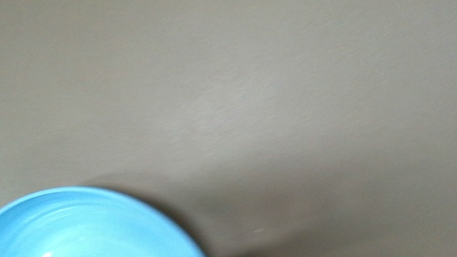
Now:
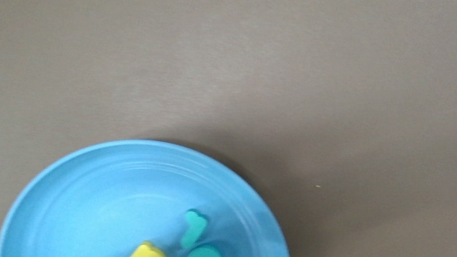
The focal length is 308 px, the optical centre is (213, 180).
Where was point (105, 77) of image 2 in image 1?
[58, 130]
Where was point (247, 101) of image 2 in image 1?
[185, 150]
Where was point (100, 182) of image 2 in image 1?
[51, 226]
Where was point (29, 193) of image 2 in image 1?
out of view
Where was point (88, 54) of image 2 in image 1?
[44, 111]
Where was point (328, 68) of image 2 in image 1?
[260, 117]
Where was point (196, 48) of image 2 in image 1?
[138, 103]
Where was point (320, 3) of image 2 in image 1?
[249, 59]
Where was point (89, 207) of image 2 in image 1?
[41, 250]
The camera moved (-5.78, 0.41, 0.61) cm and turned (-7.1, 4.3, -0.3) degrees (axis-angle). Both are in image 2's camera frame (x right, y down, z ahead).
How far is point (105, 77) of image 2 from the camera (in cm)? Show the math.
Match in image 1: (58, 130)
Lens distortion: small
Corrected for the turn = (58, 130) rotated by (7.1, -4.3, 0.3) degrees = (23, 86)
Shift in x = 23 - 105 = -82 px
Pixels from centre = 23 - 213 = -190 px
Depth = (focal length · move right - pixels from centre · move ahead) / shift = (308 · (-5.78) - (-190) · 0.61) / (-82) = (-1780.24 - (-115.9)) / (-82) = -1664.34 / (-82) = 20.3 cm
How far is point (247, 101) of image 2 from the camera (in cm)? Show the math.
Match in image 1: (185, 150)
Lens distortion: small
Corrected for the turn = (185, 150) rotated by (7.1, -4.3, 0.3) degrees = (161, 110)
Shift in x = 161 - 247 = -86 px
Pixels from centre = 161 - 213 = -52 px
Depth = (focal length · move right - pixels from centre · move ahead) / shift = (308 · (-5.78) - (-52) · 0.61) / (-86) = (-1780.24 - (-31.72)) / (-86) = -1748.52 / (-86) = 20.3 cm
